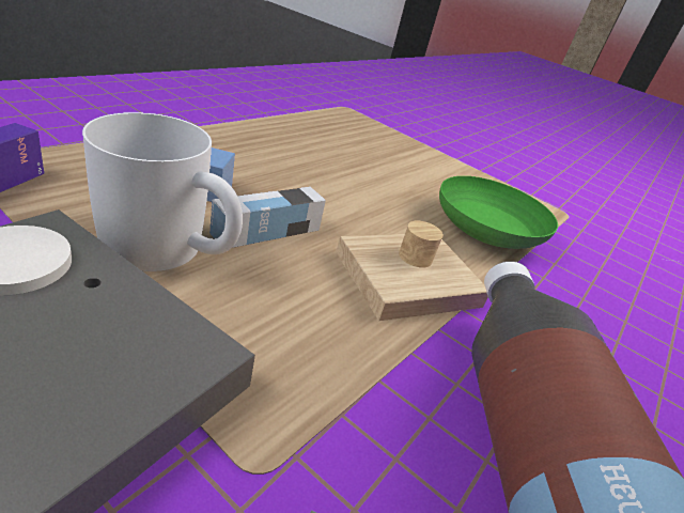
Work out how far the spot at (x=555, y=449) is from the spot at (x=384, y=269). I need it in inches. 7 in
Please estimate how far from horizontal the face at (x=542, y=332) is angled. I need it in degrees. 28°
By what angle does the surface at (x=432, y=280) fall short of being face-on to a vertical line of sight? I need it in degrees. 0°
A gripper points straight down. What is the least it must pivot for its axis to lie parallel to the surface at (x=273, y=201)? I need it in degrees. 89°
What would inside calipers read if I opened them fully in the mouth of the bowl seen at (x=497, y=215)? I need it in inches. 4 in
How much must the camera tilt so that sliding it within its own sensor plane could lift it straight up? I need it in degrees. 33°
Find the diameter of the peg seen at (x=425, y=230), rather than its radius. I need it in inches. 1 in
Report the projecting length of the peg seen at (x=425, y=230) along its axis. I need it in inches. 1 in
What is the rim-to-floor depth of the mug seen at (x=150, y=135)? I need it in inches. 3 in
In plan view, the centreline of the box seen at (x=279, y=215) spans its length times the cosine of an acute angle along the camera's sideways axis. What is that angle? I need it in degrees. 37°
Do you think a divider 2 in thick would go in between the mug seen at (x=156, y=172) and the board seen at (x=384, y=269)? yes
